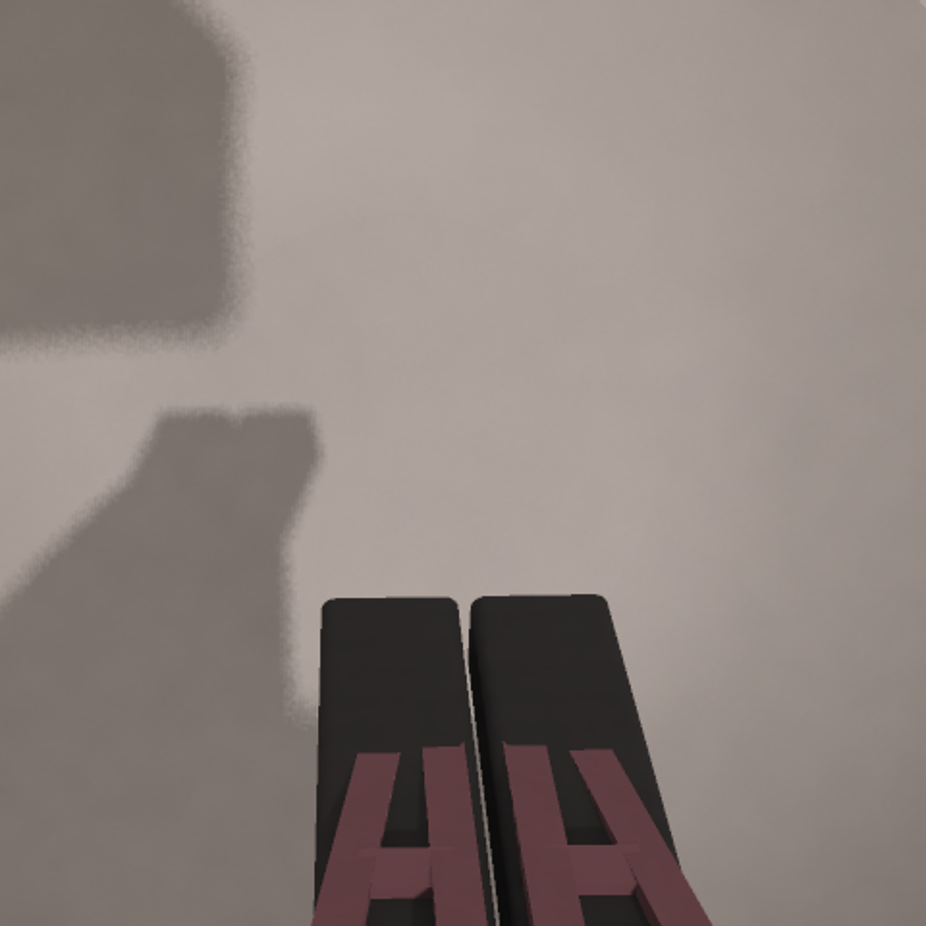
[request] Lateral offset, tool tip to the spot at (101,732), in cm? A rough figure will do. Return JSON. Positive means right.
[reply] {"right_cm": -4}
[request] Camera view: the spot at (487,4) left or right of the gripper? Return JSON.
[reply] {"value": "right"}
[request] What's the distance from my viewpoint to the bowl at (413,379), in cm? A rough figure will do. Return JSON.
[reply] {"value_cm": 18}
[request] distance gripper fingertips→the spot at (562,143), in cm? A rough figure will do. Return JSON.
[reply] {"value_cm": 12}
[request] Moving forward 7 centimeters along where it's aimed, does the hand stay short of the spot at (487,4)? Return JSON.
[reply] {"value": true}
